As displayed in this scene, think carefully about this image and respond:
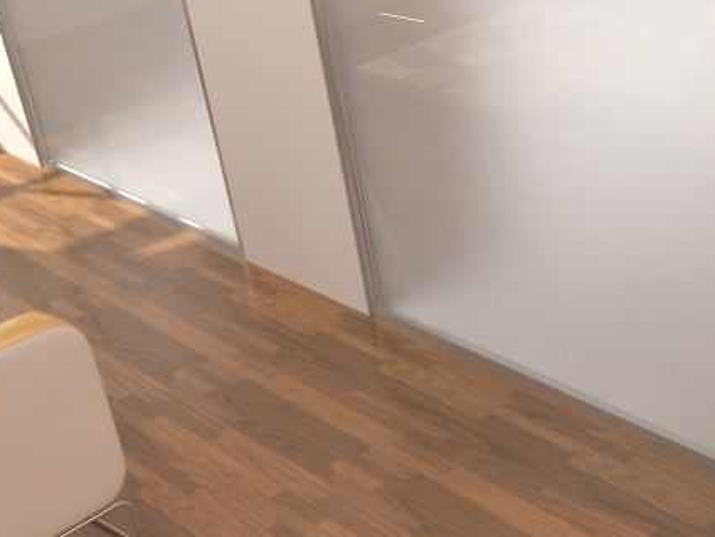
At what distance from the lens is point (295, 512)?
3.73 meters

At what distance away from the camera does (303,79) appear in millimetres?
4430

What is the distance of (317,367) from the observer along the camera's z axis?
4.40m

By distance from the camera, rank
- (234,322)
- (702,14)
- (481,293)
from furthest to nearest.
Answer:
(234,322), (481,293), (702,14)

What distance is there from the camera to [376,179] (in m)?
4.36

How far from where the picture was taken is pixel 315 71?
4.36 m

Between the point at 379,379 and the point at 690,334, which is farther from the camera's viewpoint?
the point at 379,379

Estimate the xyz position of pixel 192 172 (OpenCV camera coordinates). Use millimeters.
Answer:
(-562, -325, 5304)

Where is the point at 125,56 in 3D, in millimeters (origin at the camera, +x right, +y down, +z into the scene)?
(-792, -723, 5371)

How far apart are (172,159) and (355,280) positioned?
1.07m

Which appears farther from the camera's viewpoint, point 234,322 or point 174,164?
point 174,164

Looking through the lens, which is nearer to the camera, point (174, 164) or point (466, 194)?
point (466, 194)

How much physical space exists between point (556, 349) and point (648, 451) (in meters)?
0.41

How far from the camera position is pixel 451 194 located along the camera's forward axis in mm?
4073

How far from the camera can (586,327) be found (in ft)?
12.5

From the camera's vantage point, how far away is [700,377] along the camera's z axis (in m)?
3.51

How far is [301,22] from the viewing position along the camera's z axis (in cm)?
432

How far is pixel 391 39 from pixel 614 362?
104cm

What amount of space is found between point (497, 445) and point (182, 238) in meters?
1.96

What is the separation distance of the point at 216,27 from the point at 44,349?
165 cm

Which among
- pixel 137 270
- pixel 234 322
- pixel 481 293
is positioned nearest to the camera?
pixel 481 293

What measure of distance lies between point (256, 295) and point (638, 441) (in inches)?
63.2

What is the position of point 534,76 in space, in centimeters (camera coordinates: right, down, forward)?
(42, -46, 360)
